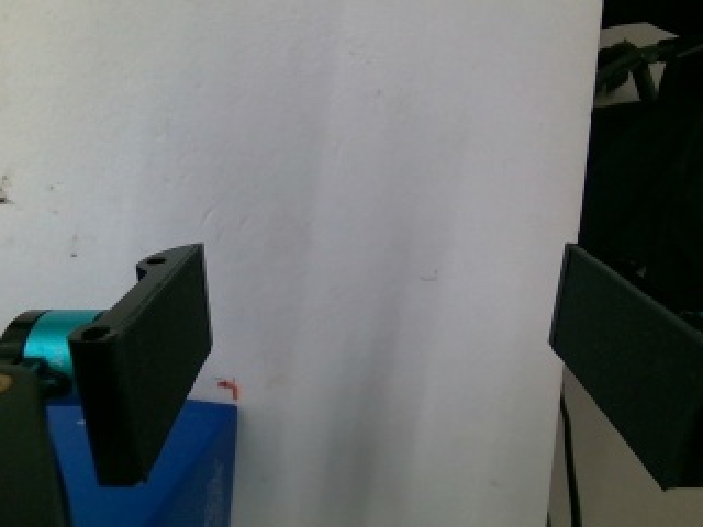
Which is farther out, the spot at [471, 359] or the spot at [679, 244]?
spot at [679, 244]
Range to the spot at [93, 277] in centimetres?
21.5
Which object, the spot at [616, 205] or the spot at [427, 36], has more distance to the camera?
spot at [616, 205]
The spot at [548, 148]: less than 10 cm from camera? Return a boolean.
false
